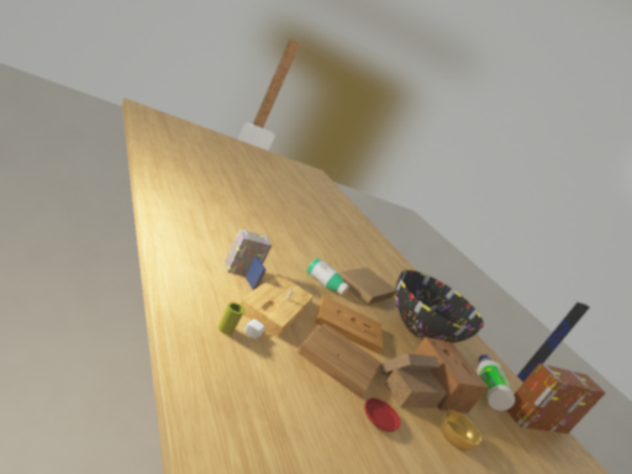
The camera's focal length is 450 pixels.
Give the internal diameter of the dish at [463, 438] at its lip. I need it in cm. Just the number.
7
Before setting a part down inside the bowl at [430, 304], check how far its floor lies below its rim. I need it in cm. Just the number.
11
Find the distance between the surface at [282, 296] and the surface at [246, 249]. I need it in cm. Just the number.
13
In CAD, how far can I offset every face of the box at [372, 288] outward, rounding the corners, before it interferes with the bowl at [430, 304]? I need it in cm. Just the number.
4
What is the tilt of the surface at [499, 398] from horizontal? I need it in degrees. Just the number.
90
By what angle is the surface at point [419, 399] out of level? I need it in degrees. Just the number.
90
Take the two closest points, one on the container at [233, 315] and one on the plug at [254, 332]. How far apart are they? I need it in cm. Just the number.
2
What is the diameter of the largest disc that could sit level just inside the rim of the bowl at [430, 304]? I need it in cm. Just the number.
24
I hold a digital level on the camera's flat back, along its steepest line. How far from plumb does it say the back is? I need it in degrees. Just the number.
20
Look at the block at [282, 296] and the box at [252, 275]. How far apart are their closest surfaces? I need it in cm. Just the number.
1
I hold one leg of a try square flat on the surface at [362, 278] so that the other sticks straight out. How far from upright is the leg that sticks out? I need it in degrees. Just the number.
0
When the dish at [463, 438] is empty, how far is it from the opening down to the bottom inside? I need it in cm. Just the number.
2
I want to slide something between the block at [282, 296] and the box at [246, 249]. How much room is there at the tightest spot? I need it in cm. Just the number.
3
